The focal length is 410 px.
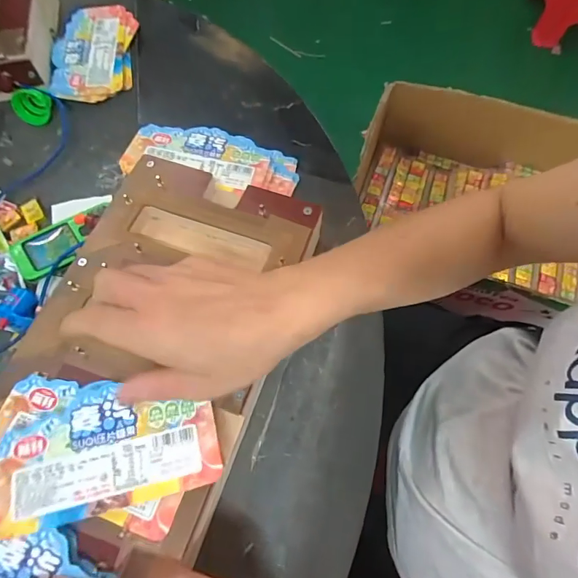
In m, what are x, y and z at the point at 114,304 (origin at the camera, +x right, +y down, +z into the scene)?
(-0.107, 0.009, 0.250)

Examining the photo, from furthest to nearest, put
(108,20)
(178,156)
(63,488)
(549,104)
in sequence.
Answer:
1. (549,104)
2. (108,20)
3. (178,156)
4. (63,488)

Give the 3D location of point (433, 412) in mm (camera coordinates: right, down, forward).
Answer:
(141, 121, 405)

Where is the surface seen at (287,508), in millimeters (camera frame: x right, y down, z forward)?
(-1, 171, 325)

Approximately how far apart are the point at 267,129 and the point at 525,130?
0.585 meters

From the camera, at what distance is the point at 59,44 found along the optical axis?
1.675ft

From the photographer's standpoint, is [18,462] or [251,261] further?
[251,261]

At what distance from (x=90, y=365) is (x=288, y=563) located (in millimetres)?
209

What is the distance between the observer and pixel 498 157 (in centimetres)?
84.0

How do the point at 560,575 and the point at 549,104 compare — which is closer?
the point at 560,575

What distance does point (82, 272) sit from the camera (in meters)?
0.340

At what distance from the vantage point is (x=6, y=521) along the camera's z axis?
0.851 ft

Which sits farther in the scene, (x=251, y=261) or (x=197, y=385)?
(x=251, y=261)

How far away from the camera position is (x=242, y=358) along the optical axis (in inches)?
9.62

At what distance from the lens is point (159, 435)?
0.920 feet

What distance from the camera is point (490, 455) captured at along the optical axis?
336 millimetres

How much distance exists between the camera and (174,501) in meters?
0.272

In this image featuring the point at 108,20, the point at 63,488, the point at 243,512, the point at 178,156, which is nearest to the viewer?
the point at 63,488

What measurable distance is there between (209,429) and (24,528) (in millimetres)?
126

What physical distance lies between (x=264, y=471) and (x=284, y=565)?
0.065 m

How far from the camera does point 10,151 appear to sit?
0.461 m

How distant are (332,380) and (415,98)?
24.83 inches

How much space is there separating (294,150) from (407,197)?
0.412 meters
